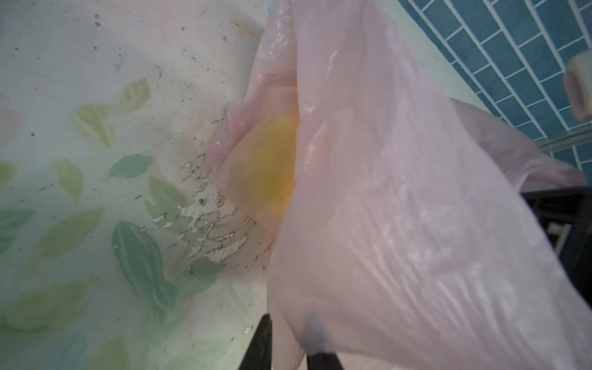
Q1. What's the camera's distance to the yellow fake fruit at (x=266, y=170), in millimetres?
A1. 145 millimetres

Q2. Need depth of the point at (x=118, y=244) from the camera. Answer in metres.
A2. 0.139 metres

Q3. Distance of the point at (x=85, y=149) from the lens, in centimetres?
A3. 14.2 centimetres

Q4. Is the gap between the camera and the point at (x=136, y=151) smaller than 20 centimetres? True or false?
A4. true

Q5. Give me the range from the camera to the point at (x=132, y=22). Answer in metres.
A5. 0.173 metres

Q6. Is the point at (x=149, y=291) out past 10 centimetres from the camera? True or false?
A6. true

